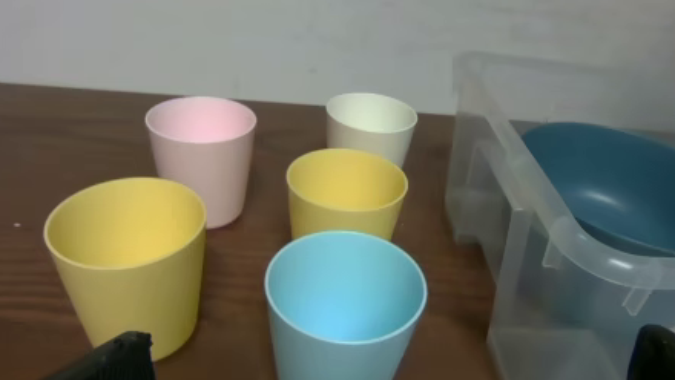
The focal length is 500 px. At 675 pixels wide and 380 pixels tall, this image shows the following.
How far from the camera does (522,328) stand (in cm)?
26.3

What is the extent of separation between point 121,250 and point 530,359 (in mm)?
240

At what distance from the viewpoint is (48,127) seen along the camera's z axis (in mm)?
505

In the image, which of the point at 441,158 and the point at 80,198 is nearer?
the point at 80,198

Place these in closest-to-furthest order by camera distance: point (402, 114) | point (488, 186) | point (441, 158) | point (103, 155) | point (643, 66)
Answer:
1. point (488, 186)
2. point (402, 114)
3. point (103, 155)
4. point (441, 158)
5. point (643, 66)

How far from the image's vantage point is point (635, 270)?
0.178 m

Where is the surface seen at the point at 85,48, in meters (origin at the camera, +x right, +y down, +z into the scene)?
(-0.275, -0.156, 0.567)

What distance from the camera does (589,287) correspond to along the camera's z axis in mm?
193

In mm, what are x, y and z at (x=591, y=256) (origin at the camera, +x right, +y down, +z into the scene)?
(98, 26, 183)

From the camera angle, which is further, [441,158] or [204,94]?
[204,94]

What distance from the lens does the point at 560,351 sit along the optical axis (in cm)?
22.8

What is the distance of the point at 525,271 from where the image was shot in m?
0.253

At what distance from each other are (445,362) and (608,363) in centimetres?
10.3

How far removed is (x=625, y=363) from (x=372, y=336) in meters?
0.129

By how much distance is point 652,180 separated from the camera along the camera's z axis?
1.239ft

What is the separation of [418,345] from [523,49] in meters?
0.417

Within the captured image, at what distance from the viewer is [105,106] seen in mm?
555

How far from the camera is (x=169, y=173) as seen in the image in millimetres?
363

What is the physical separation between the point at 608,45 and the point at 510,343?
464mm

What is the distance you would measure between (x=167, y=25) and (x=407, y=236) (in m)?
0.357

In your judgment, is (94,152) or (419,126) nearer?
(94,152)

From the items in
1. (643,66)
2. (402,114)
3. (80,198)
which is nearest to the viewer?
(80,198)

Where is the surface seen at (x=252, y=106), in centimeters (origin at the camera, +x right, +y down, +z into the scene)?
(-9.8, -9.8, 59.4)
